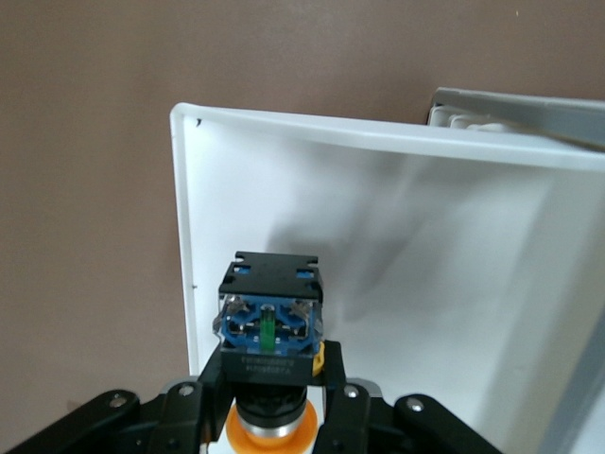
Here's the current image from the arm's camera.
camera proximity the spot at pixel [578, 400] vs the spot at pixel [4, 310] = the spot at pixel [578, 400]
camera proximity the spot at pixel [83, 293] vs the spot at pixel [590, 148] = the spot at pixel [590, 148]
camera proximity the spot at pixel [487, 393] vs the spot at pixel [42, 328] = the spot at pixel [487, 393]
the spot at pixel [287, 327]–the spot at pixel [578, 400] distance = 0.143 metres
sensor-to-spot at pixel [287, 327] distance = 0.121 metres
distance the spot at pixel [590, 148] to the spot at pixel [83, 293] = 0.530 metres
